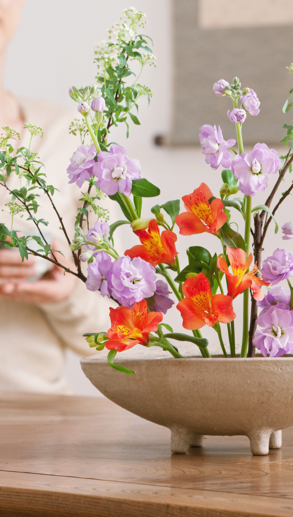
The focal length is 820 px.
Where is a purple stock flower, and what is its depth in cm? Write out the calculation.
Location: (255, 168)
Endpoints: (239, 189), (271, 149)
Size in the image = sqrt((271 - 239)**2 + (189 - 149)**2) = 51 px
Actual size ~ 5.1 cm
Distance = focal length * actual size / size in the image = 820 * 5.1 / 51 = 82.0 cm
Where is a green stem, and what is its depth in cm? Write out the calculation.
Location: (246, 290)
Endpoints: (245, 356), (248, 195)
Size in the image = sqrt((248 - 245)**2 + (356 - 195)**2) = 161 px
Actual size ~ 16.8 cm
Distance = focal length * actual size / size in the image = 820 * 16.8 / 161 = 85.6 cm
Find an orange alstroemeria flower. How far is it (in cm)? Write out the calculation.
Location: (203, 304)
Endpoints: (182, 290), (229, 321)
Size in the image = sqrt((229 - 182)**2 + (321 - 290)**2) = 56 px
Actual size ~ 5.6 cm
Distance = focal length * actual size / size in the image = 820 * 5.6 / 56 = 82.0 cm
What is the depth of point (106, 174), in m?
0.816
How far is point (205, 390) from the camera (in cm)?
81.8
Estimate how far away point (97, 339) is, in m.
0.824
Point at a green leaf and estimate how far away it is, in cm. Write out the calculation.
Location: (188, 338)
Endpoints: (164, 334), (208, 343)
Size in the image = sqrt((208 - 164)**2 + (343 - 334)**2) = 45 px
Actual size ~ 4.5 cm
Distance = focal length * actual size / size in the image = 820 * 4.5 / 45 = 82.0 cm
